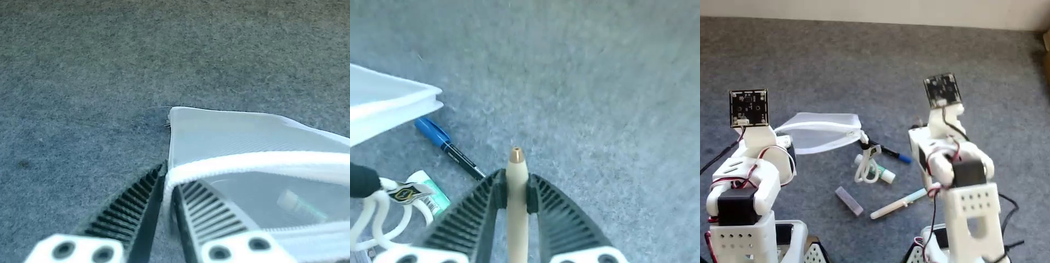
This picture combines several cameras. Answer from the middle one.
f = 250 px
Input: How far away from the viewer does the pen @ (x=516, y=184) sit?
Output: around 12.4 cm
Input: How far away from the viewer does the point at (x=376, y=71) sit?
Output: around 27.8 cm
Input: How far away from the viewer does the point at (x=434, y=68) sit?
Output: around 28.3 cm
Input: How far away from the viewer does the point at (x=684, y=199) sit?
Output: around 25.4 cm
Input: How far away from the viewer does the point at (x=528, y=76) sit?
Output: around 28.8 cm
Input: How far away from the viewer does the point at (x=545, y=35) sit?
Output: around 30.7 cm
